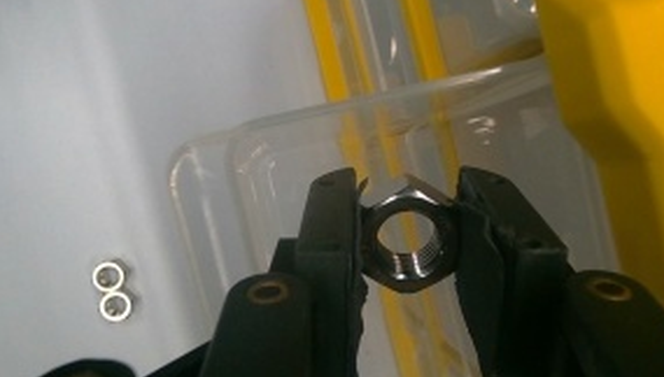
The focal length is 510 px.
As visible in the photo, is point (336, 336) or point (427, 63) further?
point (427, 63)

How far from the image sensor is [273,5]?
0.379 metres

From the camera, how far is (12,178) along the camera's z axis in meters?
0.362

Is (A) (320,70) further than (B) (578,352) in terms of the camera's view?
Yes

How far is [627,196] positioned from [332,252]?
0.172 feet

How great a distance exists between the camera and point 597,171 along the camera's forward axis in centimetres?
8.4

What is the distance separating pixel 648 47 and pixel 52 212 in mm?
381

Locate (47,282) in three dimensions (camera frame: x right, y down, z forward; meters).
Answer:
(-0.198, 0.066, 0.366)

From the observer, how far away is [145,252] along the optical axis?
0.373 metres

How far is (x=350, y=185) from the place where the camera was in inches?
4.40

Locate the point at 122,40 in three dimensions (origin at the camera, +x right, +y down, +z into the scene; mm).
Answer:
(-149, -106, 368)

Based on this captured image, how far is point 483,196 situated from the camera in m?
0.092

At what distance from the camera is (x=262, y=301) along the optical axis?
2.82 inches

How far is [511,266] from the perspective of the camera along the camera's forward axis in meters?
0.076

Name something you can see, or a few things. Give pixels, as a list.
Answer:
- steel hex nut (406,238)

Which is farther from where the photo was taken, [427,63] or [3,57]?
[3,57]

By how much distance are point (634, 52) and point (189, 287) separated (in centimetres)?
35.0

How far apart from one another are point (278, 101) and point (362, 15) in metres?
0.140
